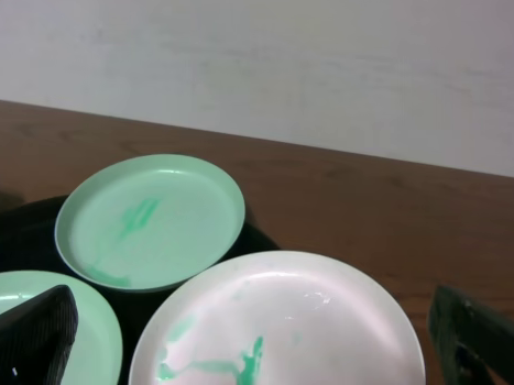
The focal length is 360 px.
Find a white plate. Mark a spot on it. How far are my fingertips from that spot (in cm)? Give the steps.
Where the fingertips would meet: pixel (245, 316), depth ≈ 9.5 cm
White plate: pixel (283, 318), depth ≈ 27.8 cm
Ahead = object depth - fingertip depth = 27.8 - 9.5 = 18.3 cm
Right of the fingertips ≈ 2.9 cm
Down from the fingertips ≈ 6.9 cm
Straight-line distance = √(ahead² + right² + down²) = √(18.3² + 2.9² + 6.9²) = 19.8 cm
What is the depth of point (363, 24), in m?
0.507
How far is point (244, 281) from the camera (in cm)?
30.1
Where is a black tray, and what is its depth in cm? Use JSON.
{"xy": [6, 243], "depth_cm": 34.7}
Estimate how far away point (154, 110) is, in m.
0.644
